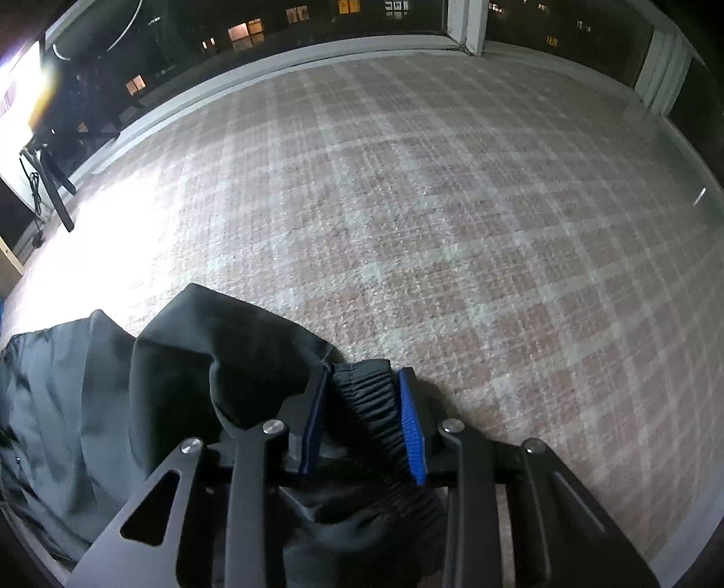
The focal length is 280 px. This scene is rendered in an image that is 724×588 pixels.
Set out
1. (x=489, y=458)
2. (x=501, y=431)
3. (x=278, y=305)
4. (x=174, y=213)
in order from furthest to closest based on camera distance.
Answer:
1. (x=174, y=213)
2. (x=278, y=305)
3. (x=501, y=431)
4. (x=489, y=458)

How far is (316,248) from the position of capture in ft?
0.52

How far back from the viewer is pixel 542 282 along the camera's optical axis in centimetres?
14.0

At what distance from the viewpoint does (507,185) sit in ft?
0.56

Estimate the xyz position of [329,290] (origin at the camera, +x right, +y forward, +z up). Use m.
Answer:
(-0.018, 0.147, 0.007)

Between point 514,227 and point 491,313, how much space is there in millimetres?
66

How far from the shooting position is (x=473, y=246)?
15.3 centimetres

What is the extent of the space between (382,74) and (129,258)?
344mm

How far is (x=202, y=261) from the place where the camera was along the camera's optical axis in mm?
161

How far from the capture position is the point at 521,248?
15.0cm

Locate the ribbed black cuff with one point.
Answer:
[376,407]

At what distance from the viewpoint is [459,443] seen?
0.230 ft

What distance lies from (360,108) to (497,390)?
0.860 ft

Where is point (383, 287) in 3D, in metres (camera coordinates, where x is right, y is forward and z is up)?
(0.010, 0.146, 0.008)

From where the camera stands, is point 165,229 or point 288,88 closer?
point 165,229

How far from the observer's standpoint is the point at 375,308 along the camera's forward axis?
142mm

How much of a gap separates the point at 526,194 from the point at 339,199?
5.38 inches

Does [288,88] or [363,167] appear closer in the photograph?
[363,167]
